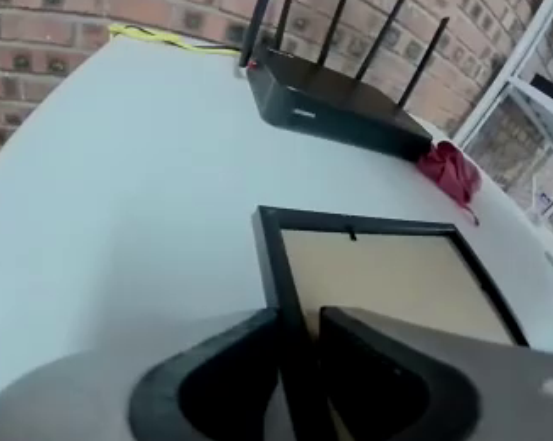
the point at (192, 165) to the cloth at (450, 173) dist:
33 cm
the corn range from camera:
not visible
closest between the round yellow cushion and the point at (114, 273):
not found
